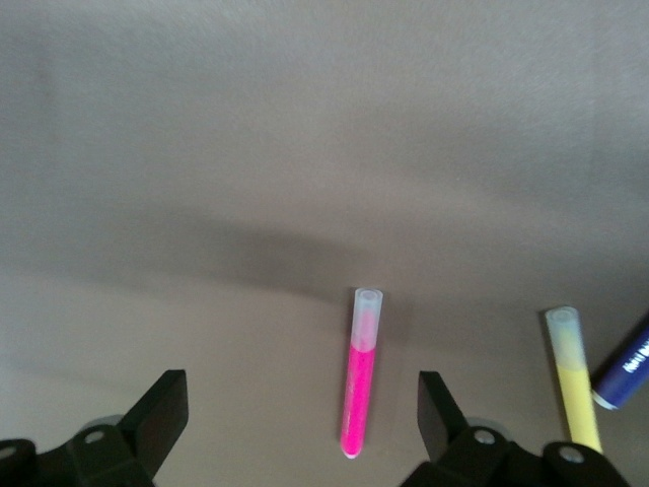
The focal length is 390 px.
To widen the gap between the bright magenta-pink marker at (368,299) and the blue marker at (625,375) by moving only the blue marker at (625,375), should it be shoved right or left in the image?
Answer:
right
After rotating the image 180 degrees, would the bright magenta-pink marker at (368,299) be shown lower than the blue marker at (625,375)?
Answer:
yes
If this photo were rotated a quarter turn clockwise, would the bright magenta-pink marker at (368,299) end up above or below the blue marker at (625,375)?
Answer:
above
